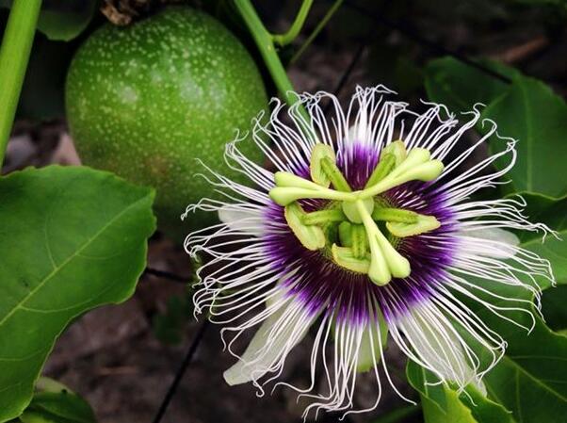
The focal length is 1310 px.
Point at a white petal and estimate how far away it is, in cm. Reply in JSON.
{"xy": [269, 345], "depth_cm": 24.6}
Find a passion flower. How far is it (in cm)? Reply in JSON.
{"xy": [363, 247], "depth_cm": 24.1}
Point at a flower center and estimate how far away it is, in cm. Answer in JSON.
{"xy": [358, 210], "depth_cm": 23.6}
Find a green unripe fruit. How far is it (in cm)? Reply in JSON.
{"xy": [164, 106], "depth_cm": 27.1}
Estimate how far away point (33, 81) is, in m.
0.32
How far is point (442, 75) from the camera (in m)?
0.34
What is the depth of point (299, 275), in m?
0.25
